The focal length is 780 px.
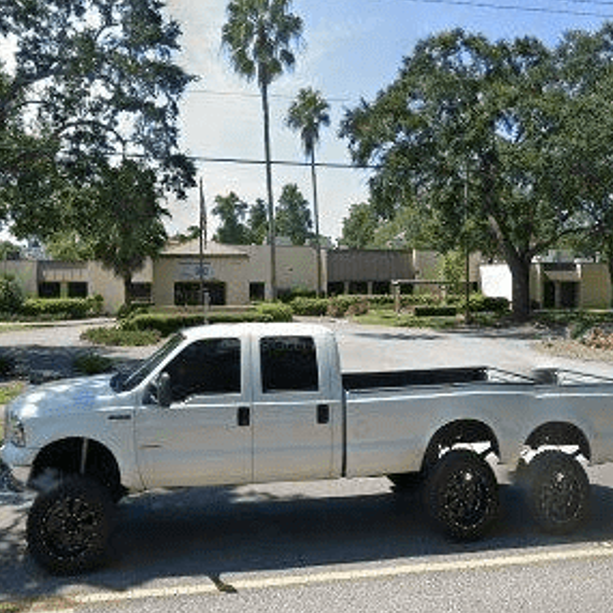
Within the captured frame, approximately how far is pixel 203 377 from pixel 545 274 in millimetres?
58712

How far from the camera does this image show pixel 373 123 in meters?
41.1

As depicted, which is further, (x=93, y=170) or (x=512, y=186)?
(x=512, y=186)

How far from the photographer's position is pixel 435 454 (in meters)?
7.30

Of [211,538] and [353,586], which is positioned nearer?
[353,586]

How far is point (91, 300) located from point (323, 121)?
20.8 m

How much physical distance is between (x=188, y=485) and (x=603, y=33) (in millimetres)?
36620

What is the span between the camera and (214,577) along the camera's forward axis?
6.29 m

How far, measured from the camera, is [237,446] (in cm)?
685

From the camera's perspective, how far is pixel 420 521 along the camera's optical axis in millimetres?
7661

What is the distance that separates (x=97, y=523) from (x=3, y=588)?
815 millimetres

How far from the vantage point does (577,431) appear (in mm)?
7528

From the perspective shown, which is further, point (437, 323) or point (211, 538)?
point (437, 323)

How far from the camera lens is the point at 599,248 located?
140 ft

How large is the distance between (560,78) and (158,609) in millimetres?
37056

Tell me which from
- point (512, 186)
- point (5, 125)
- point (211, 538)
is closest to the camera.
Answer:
point (211, 538)

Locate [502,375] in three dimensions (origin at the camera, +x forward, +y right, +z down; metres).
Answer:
(8.25, 2.10, 0.72)

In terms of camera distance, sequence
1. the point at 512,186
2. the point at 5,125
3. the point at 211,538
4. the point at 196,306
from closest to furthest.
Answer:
1. the point at 211,538
2. the point at 5,125
3. the point at 512,186
4. the point at 196,306

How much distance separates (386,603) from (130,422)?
8.49 ft

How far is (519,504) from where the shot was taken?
8.29 metres

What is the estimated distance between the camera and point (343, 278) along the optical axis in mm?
60244

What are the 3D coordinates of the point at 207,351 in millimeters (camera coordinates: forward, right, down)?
(7054, -883, 398)

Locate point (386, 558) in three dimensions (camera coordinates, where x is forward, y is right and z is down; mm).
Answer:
(6650, 686, 2126)
